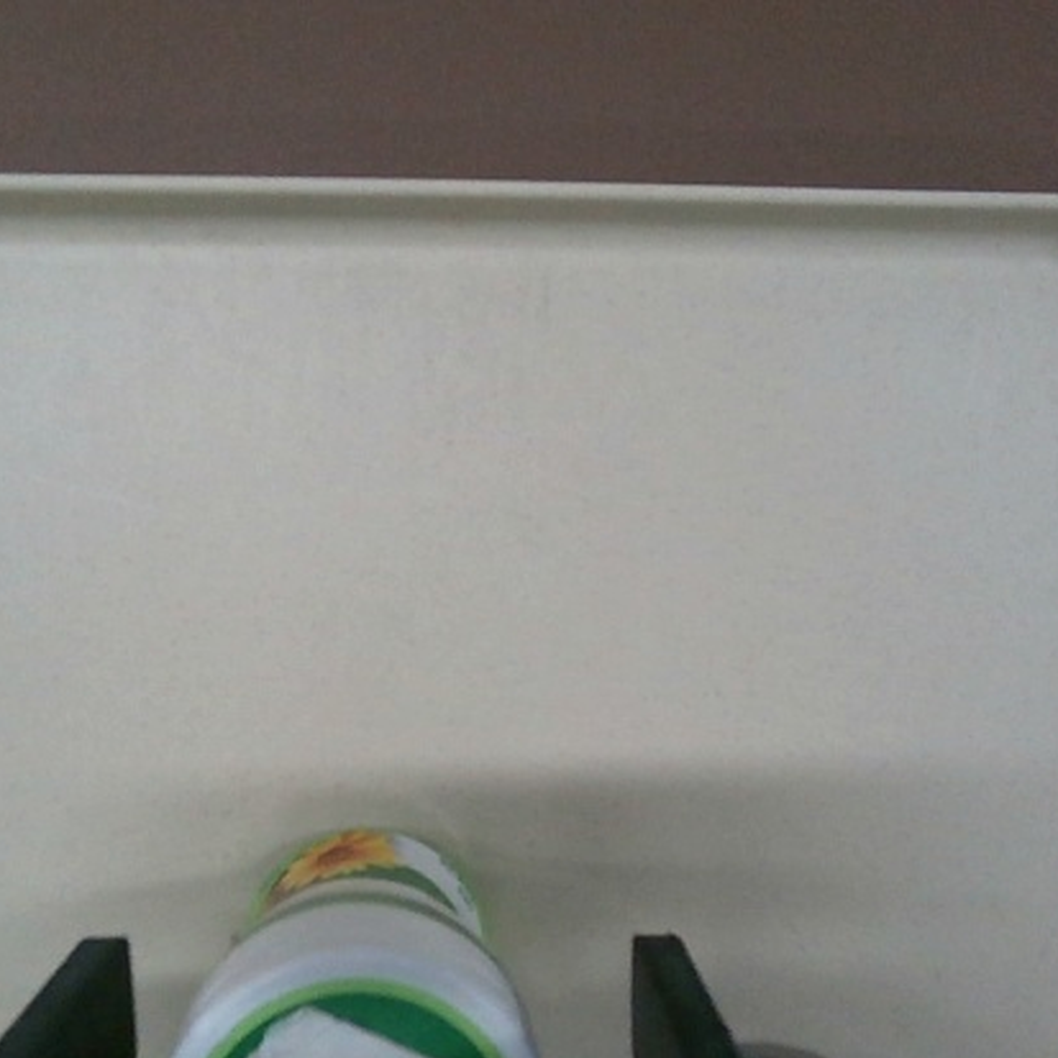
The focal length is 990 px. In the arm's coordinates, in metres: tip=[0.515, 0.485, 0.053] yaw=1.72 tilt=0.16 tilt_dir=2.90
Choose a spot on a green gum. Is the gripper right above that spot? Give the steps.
Green gum: pixel (354, 1051)
Where the gripper would land: (385, 955)
Offset right in the image ≈ -0.004 m
Offset up in the image ≈ -0.005 m
Image right, in the arm's axes = (cos(yaw), sin(yaw)) = (cos(1.72), sin(1.72)) = (-0.149, 0.989)
Image up, in the arm's axes = (-sin(yaw), cos(yaw)) = (-0.989, -0.149)
Move = offset right × image right + offset up × image up = -0.004 × (-0.149, 0.989) + (-0.005) × (-0.989, -0.149) = (0.006, -0.003) m
New position = tip + move = (0.515, 0.485) + (0.006, -0.003) = (0.521, 0.482) m
Distance to move = √(0.006² + (-0.003)²) = 0.007 m
Lined up (within 0.02 m)? 0.007 < 0.02, so yes
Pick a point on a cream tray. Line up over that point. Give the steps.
Cream tray: pixel (385, 513)
Where the gripper would land: (385, 955)
Offset right in the image ≈ 0.002 m
Offset up in the image ≈ 0.078 m
Image right, in the arm's axes = (cos(yaw), sin(yaw)) = (cos(1.72), sin(1.72)) = (-0.149, 0.989)
Image up, in the arm's axes = (-sin(yaw), cos(yaw)) = (-0.989, -0.149)
Move = offset right × image right + offset up × image up = 0.002 × (-0.149, 0.989) + 0.078 × (-0.989, -0.149) = (-0.077, -0.010) m
New position = tip + move = (0.515, 0.485) + (-0.077, -0.010) = (0.438, 0.475) m
Distance to move = √((-0.077)² + (-0.010)²) = 0.078 m
Lined up already (within 0.02 m)? 0.078 ≥ 0.02, so no
